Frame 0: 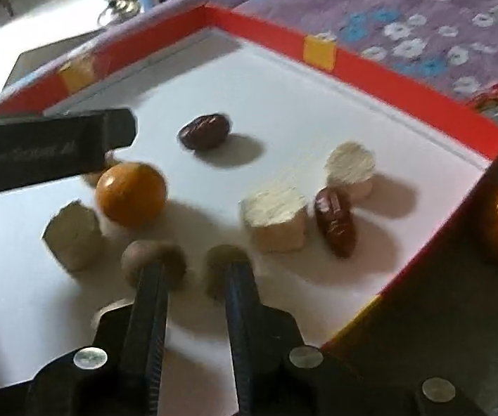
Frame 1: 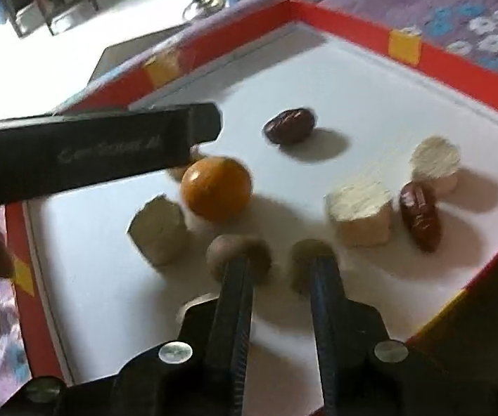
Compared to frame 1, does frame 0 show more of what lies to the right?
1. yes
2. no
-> 1. yes
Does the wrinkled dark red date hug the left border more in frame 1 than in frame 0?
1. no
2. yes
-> 1. no
